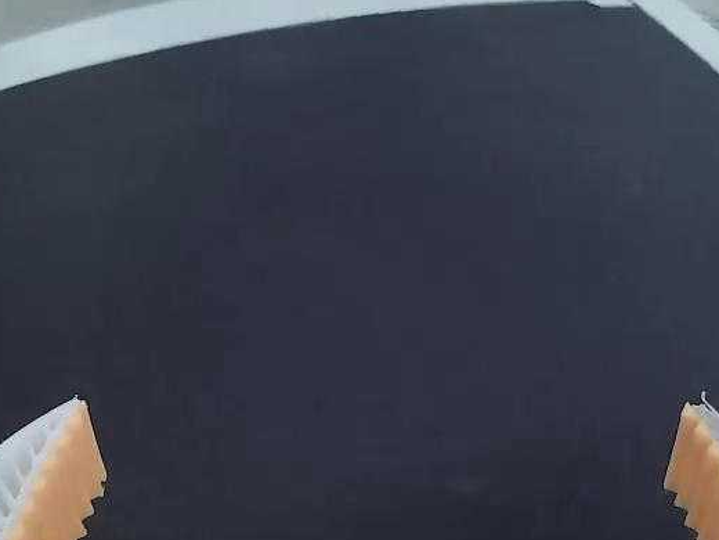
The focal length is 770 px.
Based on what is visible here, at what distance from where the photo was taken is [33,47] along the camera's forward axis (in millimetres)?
860

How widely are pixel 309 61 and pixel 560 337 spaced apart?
43.6 cm

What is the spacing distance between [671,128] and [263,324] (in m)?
0.485

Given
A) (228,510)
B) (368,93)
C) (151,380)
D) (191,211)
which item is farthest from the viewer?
(368,93)

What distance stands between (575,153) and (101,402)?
0.478m

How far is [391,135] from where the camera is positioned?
0.703m

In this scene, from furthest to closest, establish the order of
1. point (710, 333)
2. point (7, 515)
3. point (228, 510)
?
point (710, 333)
point (228, 510)
point (7, 515)

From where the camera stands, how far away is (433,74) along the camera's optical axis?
79.0 centimetres

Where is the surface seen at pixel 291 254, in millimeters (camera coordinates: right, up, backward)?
(-53, 12, -586)

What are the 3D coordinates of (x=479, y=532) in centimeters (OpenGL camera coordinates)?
(6.9, -15.3, -42.0)

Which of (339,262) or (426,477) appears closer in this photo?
(426,477)

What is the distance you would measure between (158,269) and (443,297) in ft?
0.715

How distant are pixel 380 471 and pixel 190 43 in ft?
1.933

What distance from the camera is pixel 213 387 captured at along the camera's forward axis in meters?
0.495

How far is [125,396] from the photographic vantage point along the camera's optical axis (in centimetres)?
48.5

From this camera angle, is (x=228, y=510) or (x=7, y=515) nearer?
(x=7, y=515)

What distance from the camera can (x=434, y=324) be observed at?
0.538 meters

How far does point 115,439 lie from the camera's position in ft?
1.510

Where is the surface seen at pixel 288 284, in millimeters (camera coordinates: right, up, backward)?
(-53, -11, -564)

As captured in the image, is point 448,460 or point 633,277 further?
point 633,277

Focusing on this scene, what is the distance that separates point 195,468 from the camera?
449 mm

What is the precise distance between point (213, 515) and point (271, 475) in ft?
0.148

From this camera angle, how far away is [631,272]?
1.902 ft
